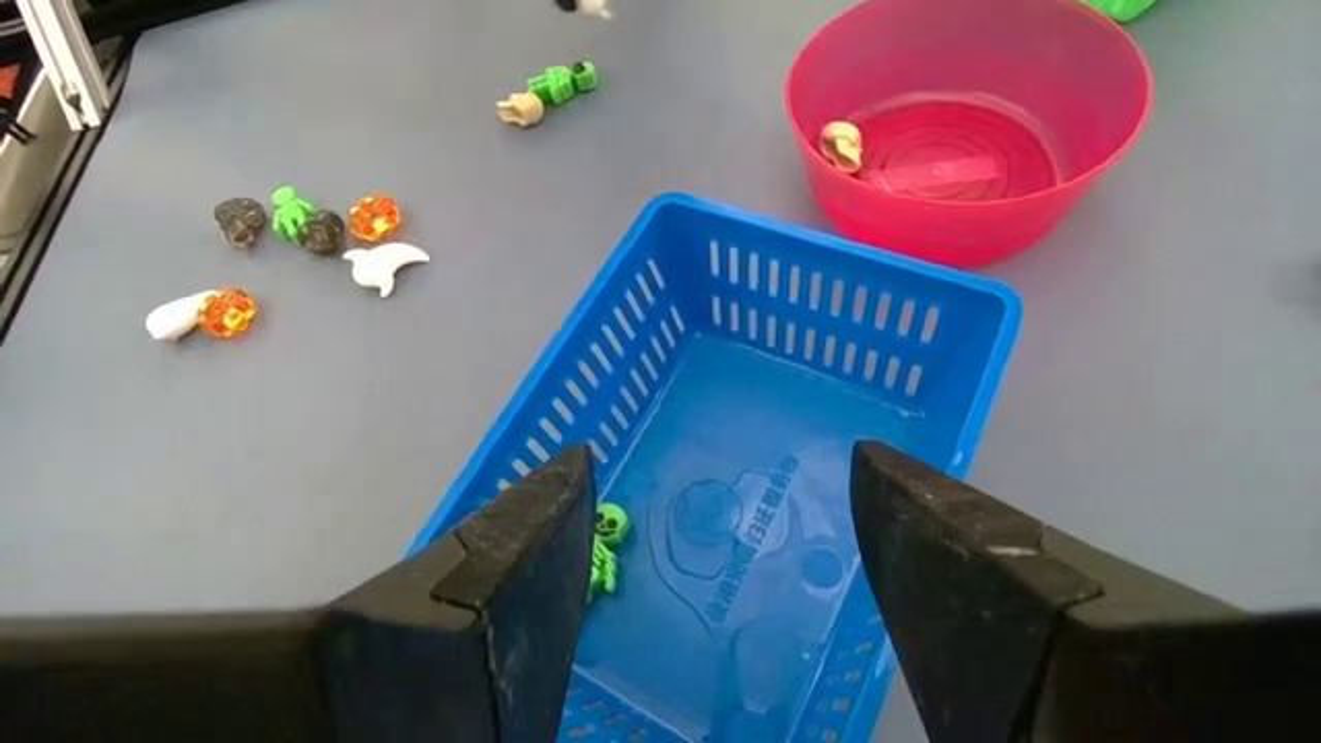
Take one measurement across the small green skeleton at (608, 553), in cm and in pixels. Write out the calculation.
Actual size ≈ 2.6 cm
Edge pixels: (605, 590), (613, 504)
Apparent size = √((613 - 605)² + (590 - 504)²) = 86 px
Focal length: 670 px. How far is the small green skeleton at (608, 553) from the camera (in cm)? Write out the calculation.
Depth = focal length × actual size / apparent size = 670 × 2.6 / 86 = 20.3 cm
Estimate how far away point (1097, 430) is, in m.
0.209
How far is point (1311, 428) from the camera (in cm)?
19.7
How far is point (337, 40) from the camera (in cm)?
42.1
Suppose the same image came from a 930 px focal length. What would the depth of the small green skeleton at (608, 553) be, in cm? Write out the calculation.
Depth = focal length × actual size / apparent size = 930 × 2.6 / 86 = 28.1 cm
